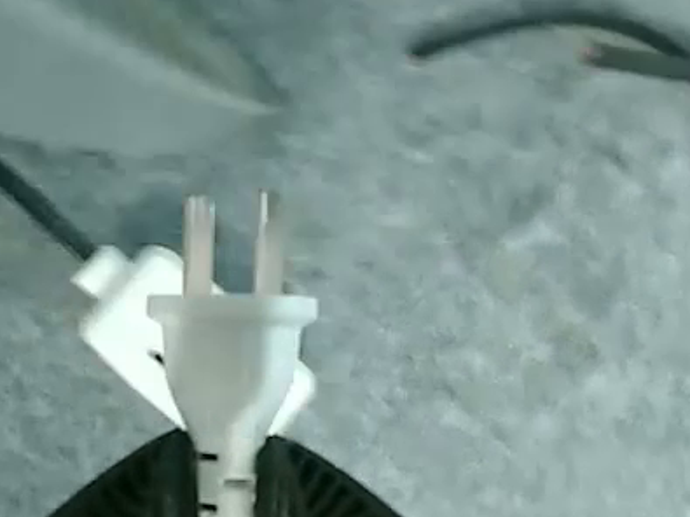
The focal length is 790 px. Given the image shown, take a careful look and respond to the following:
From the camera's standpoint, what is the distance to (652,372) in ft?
0.707

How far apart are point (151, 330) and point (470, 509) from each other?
10.0 centimetres

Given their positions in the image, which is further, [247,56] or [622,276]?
[622,276]

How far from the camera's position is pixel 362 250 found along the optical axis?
0.649ft

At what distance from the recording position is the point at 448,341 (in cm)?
20.4

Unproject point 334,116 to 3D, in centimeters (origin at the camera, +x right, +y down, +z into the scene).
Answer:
(-0.3, -3.4, 19.2)

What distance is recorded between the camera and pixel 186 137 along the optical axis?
187mm

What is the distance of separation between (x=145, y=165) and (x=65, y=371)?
54 mm

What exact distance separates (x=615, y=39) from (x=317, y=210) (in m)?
0.084

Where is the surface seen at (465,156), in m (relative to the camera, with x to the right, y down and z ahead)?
(0.030, -0.025, 0.199)

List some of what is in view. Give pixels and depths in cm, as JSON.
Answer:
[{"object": "white connector block", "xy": [114, 325], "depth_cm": 17.0}, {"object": "white two-prong plug", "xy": [229, 362], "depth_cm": 12.2}]

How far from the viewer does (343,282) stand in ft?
0.650

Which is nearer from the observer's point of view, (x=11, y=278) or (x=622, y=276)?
(x=11, y=278)

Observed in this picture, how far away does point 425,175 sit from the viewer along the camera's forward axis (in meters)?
0.198

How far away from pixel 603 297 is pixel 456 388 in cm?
4.5

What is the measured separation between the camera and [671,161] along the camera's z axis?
0.209 m

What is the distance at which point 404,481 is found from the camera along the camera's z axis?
0.207 m

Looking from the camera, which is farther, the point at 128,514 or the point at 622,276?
the point at 622,276
